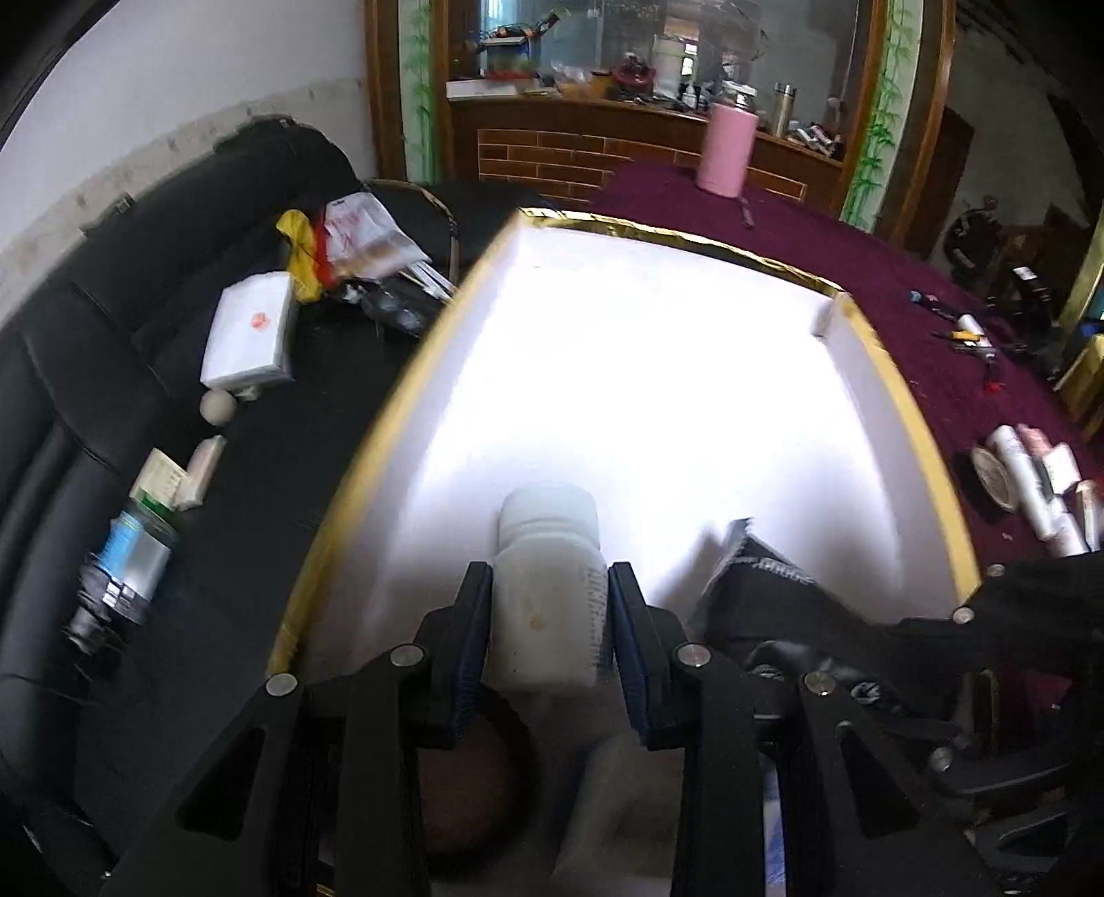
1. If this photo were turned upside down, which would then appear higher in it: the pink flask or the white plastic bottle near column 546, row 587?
the white plastic bottle
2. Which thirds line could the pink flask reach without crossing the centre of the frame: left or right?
right
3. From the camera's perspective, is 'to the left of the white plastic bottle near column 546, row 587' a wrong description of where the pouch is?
yes
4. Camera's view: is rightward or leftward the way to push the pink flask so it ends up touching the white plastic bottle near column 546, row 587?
leftward
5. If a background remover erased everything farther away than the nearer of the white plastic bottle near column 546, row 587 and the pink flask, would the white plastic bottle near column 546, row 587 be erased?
no
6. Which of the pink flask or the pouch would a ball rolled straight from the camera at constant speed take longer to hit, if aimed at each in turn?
the pink flask
